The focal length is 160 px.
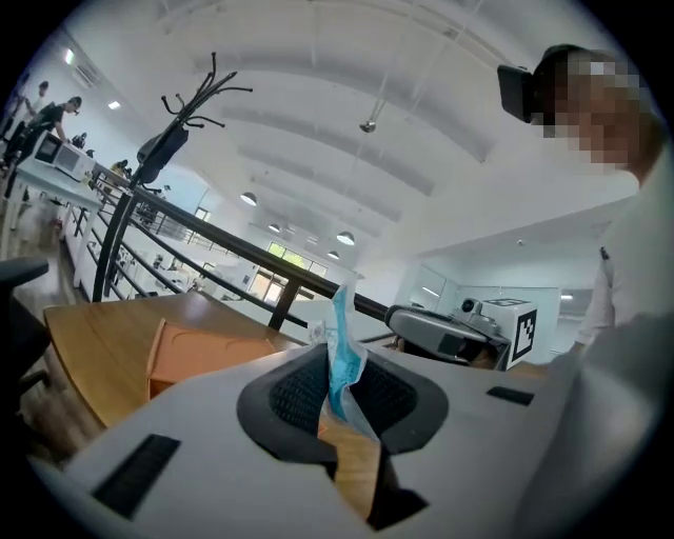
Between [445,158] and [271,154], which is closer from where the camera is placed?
[445,158]

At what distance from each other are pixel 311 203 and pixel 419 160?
491.6 centimetres

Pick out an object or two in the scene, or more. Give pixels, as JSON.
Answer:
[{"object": "wooden table", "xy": [91, 338]}, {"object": "orange box", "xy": [204, 353]}]

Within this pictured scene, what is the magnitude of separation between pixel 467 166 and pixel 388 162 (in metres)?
1.75

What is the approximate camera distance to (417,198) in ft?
12.76

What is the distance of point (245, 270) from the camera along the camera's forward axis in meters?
7.10

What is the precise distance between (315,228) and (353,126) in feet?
17.46

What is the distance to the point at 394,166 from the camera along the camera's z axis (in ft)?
10.85

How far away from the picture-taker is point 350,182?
4.58 metres

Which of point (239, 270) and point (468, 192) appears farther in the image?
point (239, 270)

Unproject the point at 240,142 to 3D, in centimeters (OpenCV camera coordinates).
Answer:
(-343.2, -451.4, 419.7)

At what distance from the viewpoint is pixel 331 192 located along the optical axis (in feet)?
17.68

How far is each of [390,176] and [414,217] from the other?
157.0cm

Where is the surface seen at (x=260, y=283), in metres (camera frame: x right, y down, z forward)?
(-3.701, 0.656, 7.167)

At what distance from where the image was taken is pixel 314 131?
314.2 cm

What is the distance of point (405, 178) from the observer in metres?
3.48

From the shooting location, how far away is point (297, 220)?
297.40 inches

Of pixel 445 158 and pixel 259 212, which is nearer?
pixel 445 158
